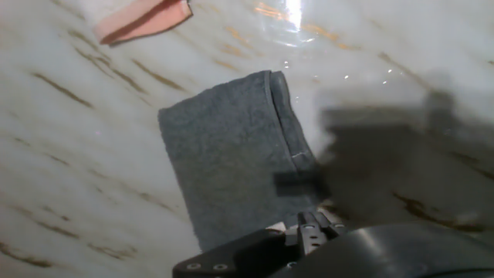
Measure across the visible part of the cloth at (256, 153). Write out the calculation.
Physical size ≈ 15.9 cm
Edge pixels: (178, 181), (303, 137)
Size in pixels = √((303 - 178)² + (181 - 137)²) = 133 px
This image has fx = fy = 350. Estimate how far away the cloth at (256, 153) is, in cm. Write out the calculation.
Depth = focal length × physical size / size in pixels = 350 × 15.9 / 133 = 41.8 cm
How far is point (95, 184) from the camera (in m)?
0.482
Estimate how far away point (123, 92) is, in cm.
44.2
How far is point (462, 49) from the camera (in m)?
0.375
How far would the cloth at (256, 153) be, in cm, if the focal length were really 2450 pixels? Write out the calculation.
Depth = focal length × physical size / size in pixels = 2450 × 15.9 / 133 = 292.9 cm
